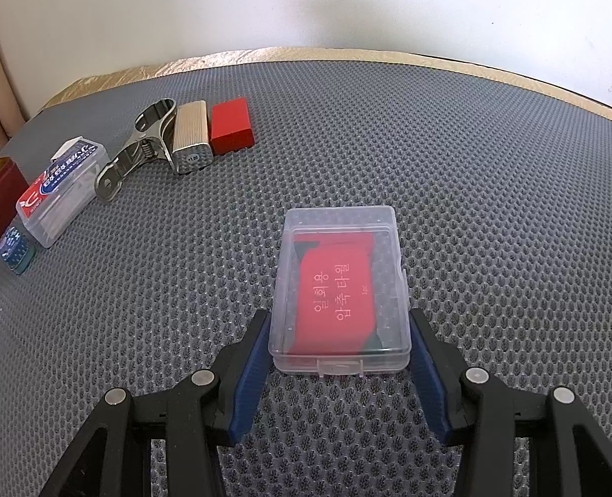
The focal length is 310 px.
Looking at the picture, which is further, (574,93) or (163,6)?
(163,6)

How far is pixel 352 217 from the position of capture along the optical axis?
12.3cm

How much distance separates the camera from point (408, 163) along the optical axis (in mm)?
175

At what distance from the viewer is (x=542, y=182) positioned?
0.155 meters

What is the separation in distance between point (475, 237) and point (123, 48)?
1.953ft

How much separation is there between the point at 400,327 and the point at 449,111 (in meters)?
0.195

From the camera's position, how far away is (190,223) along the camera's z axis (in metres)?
0.166

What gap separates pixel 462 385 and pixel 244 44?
1.492 ft

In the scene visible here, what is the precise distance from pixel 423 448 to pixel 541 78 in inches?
17.54

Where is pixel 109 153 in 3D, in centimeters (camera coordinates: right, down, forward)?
(-18.8, -8.6, 23.7)

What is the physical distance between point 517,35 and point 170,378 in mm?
468

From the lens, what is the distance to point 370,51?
1.004 feet

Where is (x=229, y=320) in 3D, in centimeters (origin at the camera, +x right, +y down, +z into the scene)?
(-3.3, 3.1, 12.8)

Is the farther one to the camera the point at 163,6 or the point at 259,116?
the point at 163,6

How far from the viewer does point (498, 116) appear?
20.0cm

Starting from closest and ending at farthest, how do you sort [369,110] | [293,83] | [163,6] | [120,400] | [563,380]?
[120,400] < [563,380] < [369,110] < [293,83] < [163,6]

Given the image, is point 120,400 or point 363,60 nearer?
point 120,400

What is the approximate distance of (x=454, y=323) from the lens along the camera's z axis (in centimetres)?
11.6

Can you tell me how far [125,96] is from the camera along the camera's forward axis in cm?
32.9

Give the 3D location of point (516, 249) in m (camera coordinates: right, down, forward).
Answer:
(0.106, 0.001, 0.130)

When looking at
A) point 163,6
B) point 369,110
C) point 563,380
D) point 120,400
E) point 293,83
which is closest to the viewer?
point 120,400

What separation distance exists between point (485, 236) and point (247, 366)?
0.125m

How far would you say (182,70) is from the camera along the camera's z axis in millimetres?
346
